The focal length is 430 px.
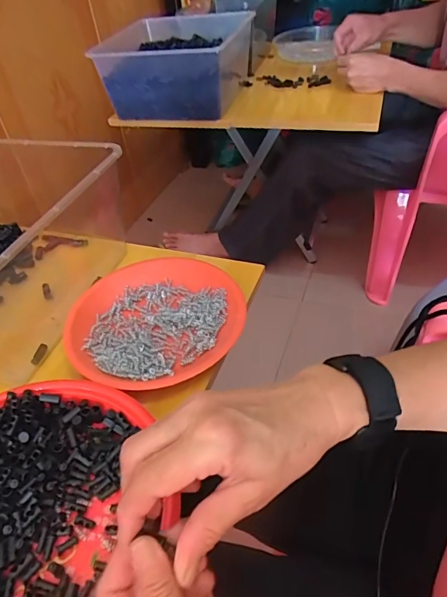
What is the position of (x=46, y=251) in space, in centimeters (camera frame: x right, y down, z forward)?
(-26.0, -6.9, 61.7)

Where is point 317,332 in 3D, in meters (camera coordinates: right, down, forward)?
(0.250, 0.093, 1.142)

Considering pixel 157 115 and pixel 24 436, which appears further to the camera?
pixel 157 115

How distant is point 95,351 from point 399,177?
80.6 centimetres

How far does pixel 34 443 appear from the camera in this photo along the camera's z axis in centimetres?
36.4

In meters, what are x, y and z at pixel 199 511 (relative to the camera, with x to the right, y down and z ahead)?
(-0.014, 0.120, 0.236)

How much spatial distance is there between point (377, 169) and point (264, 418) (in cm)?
85.7

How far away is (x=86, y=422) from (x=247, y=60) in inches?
40.79

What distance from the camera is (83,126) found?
1185 mm

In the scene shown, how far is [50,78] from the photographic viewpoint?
3.457 ft

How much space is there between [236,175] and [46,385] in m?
1.424

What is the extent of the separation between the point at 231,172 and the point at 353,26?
80.6cm

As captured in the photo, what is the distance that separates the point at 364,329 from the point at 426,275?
53.2cm

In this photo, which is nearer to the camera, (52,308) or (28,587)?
(28,587)

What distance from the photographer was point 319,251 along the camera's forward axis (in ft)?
4.505

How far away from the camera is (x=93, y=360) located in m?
0.436

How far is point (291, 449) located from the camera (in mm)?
239

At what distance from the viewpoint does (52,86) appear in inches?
42.15

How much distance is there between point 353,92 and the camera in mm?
995

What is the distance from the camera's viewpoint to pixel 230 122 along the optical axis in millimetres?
908

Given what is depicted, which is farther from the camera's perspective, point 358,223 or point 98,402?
point 358,223

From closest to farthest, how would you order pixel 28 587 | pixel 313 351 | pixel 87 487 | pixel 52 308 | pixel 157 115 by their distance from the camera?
pixel 28 587
pixel 87 487
pixel 52 308
pixel 157 115
pixel 313 351

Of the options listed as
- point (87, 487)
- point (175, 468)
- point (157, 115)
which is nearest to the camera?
point (175, 468)
